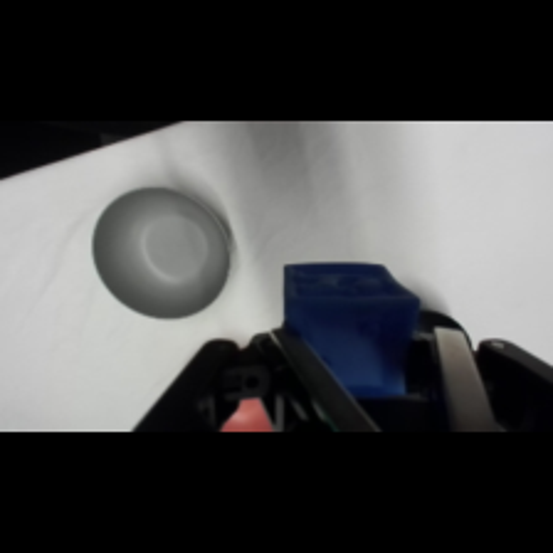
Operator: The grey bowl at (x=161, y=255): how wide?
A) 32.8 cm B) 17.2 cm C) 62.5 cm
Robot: B) 17.2 cm
